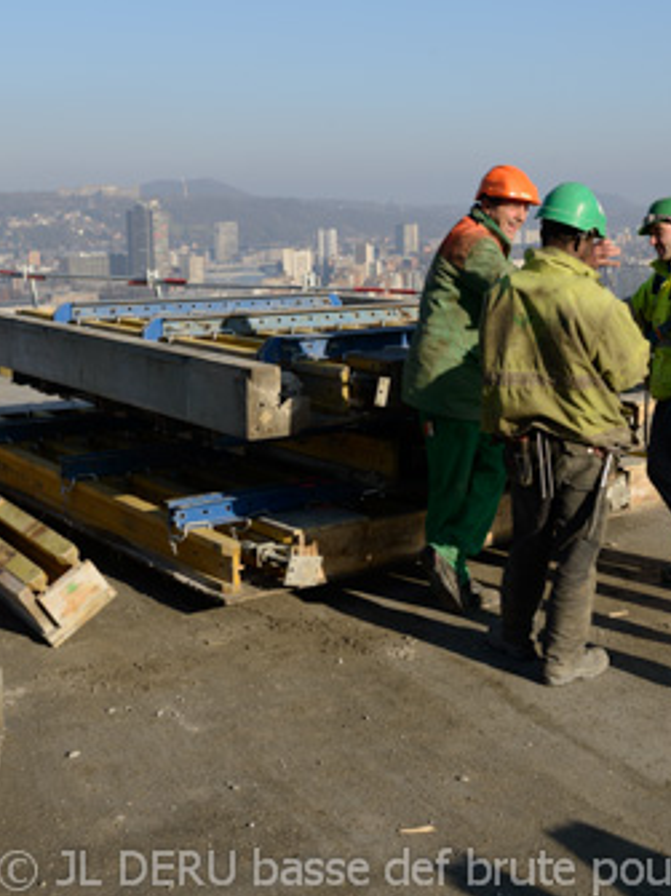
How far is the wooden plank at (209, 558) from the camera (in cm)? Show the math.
Edge pixels: (168, 537), (240, 576)
Real span ~ 38.0 cm
Apparent span = sqrt((240 - 168)**2 + (576 - 537)**2) = 82 px
Focal length ~ 1110 px
Depth = focal length * real span / apparent span = 1110 * 38.0 / 82 = 514.4 cm
